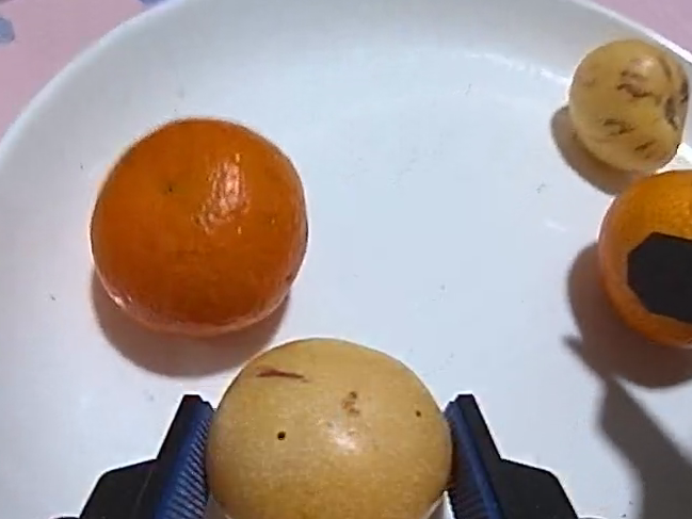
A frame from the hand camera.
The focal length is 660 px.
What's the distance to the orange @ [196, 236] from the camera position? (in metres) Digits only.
0.121
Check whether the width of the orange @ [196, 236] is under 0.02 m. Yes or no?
No
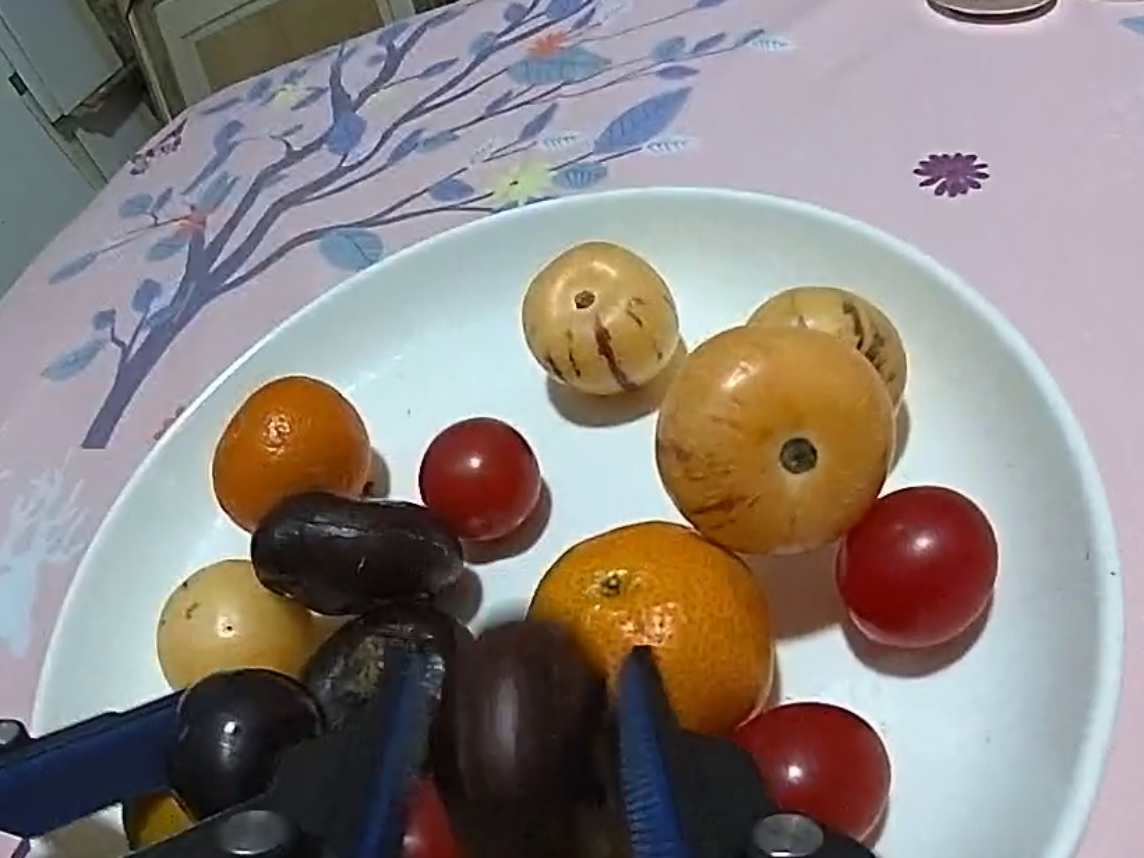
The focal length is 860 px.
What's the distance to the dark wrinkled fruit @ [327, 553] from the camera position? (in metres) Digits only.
0.182
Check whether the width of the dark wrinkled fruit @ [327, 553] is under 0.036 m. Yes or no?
Yes
